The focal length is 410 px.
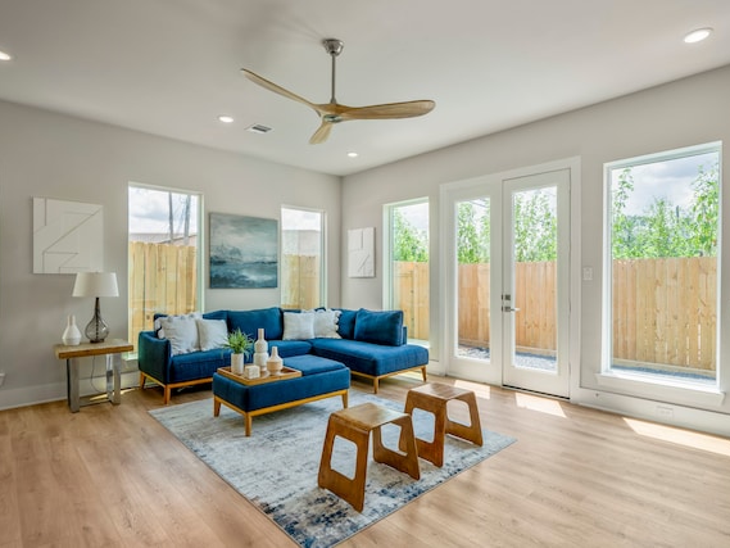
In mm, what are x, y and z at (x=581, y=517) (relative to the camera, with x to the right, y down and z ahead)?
(1138, 1279, 2167)

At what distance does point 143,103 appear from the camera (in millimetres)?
3945

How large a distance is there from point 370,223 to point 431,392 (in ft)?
12.0

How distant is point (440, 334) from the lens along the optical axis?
17.5ft

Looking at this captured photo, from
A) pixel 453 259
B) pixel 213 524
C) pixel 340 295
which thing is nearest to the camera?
pixel 213 524

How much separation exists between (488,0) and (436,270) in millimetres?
3340

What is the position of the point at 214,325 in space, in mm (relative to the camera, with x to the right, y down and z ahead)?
(-1703, 583, 4703)

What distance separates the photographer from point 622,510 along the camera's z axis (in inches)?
88.1

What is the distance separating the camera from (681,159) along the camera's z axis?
3.59 metres

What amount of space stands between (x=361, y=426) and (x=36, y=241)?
3.85 m

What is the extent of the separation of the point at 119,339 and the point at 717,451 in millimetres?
5472

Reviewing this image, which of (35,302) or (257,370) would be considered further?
(35,302)

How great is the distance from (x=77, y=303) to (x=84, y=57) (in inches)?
97.3

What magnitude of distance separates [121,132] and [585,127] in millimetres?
4916

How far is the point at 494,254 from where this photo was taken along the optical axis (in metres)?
4.77

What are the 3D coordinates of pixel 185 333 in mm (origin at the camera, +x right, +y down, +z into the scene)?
(-1921, 632, 4435)

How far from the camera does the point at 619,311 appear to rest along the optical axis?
3.93 metres

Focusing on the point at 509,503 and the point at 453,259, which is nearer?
the point at 509,503

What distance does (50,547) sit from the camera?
1936 millimetres

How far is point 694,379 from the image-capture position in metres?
3.50

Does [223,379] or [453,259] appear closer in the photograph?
[223,379]

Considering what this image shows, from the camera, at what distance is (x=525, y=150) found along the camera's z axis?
4.50m

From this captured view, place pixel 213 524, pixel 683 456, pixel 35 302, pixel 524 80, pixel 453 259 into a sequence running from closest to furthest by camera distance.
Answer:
pixel 213 524 < pixel 683 456 < pixel 524 80 < pixel 35 302 < pixel 453 259
